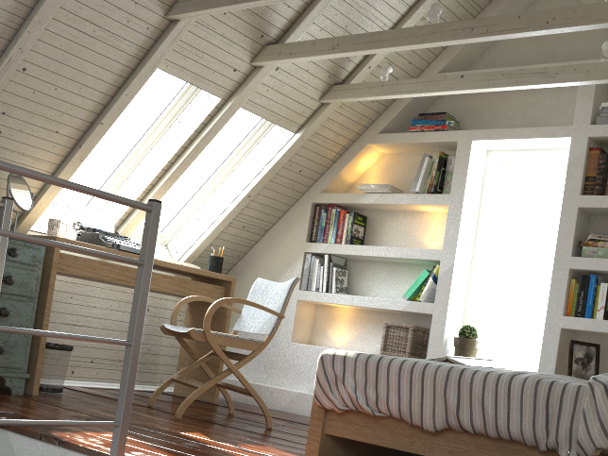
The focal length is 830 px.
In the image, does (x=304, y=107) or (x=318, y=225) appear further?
(x=318, y=225)

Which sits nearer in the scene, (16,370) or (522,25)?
(522,25)

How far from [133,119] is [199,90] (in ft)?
1.36

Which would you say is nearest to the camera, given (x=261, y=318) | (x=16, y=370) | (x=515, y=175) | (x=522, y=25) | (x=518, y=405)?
(x=518, y=405)

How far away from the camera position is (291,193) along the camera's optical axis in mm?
5565

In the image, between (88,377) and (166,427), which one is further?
(88,377)

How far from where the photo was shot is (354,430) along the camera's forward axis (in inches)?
114

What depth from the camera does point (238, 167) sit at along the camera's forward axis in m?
5.38

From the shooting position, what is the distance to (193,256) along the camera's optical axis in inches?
218

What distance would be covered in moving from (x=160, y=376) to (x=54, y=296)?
99 cm

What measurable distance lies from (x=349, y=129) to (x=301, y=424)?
1892 mm

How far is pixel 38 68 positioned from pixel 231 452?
203 centimetres

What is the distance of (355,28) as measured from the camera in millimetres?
4710

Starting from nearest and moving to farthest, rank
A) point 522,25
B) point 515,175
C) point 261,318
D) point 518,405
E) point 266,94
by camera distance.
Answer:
point 518,405 → point 522,25 → point 261,318 → point 266,94 → point 515,175

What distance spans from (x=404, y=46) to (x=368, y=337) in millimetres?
2061

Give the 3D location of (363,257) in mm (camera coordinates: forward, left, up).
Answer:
(5327, -379, -189)

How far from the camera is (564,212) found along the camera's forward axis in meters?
4.47

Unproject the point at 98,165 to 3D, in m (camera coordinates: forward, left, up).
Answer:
(4.98, 1.19, 0.35)

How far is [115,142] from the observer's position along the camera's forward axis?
490 cm

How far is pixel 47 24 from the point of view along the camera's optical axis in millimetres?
3799

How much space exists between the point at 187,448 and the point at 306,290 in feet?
8.23

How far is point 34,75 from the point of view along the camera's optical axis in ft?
13.2

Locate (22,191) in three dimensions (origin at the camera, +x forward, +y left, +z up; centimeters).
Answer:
(423, 139, 17)
